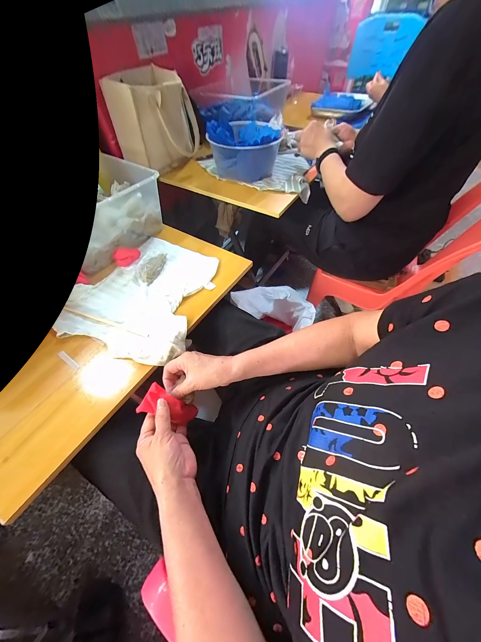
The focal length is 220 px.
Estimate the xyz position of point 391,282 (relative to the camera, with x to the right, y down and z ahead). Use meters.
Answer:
(0.480, -0.124, 0.707)

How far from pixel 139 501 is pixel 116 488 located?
0.158ft

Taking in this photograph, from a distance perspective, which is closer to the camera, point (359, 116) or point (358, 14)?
point (359, 116)

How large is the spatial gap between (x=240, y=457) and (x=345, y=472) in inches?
6.25

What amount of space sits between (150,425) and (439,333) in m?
0.372

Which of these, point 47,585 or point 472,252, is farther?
point 47,585

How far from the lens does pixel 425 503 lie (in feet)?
0.431

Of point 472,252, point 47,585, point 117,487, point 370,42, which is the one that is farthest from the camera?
point 370,42

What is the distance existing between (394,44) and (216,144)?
1630 mm

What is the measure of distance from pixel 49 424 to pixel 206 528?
11.73 inches

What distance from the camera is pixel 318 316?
1065 mm

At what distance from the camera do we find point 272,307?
894 mm

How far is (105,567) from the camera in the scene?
0.612 m

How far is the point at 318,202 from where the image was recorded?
68.4cm

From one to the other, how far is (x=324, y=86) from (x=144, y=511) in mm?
2660

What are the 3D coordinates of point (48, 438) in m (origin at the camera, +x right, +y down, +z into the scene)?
(-0.301, 0.184, 0.349)

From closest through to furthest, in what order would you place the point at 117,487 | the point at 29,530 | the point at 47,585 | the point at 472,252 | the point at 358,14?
the point at 117,487
the point at 472,252
the point at 47,585
the point at 29,530
the point at 358,14

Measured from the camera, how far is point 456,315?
0.604 ft

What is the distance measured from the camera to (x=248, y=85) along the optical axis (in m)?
1.026

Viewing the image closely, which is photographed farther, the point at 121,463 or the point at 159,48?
the point at 159,48

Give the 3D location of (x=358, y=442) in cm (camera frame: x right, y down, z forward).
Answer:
(9.8, 10.1, 18.4)

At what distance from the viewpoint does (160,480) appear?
277 mm

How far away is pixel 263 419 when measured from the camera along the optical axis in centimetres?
31.3
